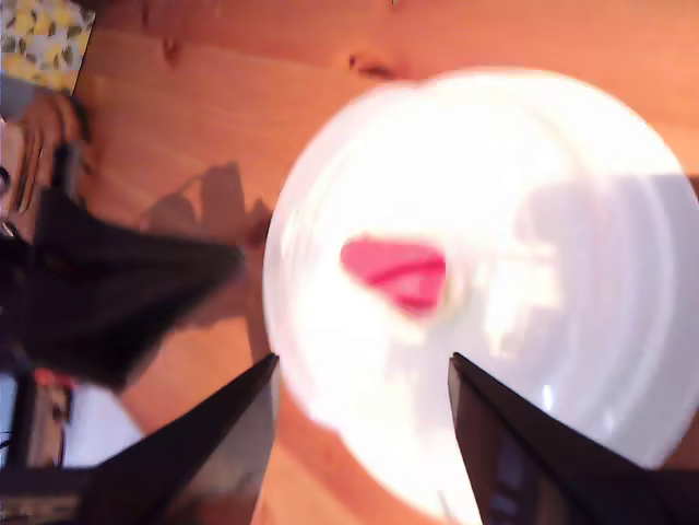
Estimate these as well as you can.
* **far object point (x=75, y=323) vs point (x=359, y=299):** Point (x=359, y=299)
